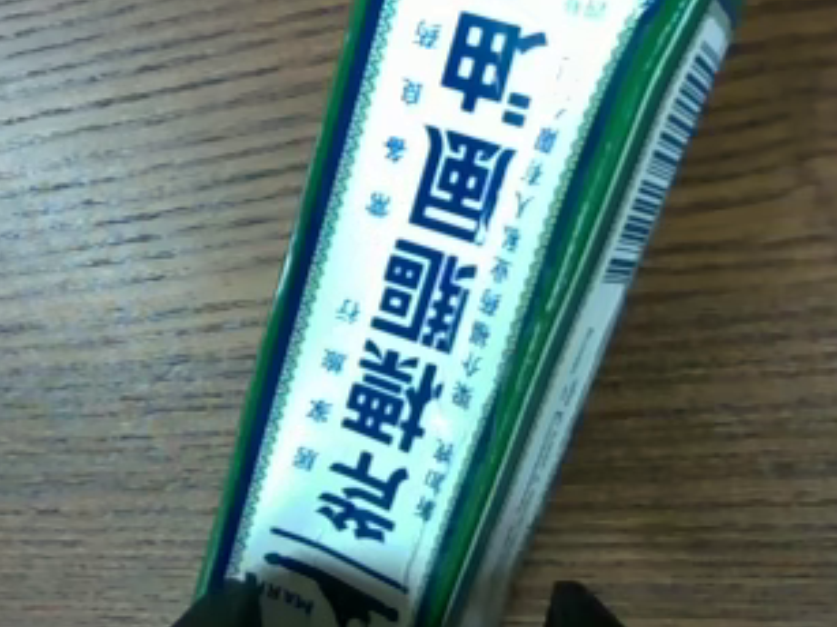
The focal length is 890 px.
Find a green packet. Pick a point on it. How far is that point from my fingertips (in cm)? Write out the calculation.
Where the fingertips would meet: pixel (398, 621), depth ~ 9.5 cm
Green packet: pixel (546, 4), depth ~ 7.6 cm
Forward = object depth - fingertip depth = 7.6 - 9.5 = -1.9 cm
Right of the fingertips ~ 1.3 cm
Down from the fingertips ~ -6.0 cm
Total distance = sqrt(forward**2 + right**2 + down**2) = sqrt((-1.9)**2 + 1.3**2 + (-6.0)**2) = 6.4 cm
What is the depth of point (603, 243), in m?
0.079
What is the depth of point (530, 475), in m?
0.086
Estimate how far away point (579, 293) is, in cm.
7.8
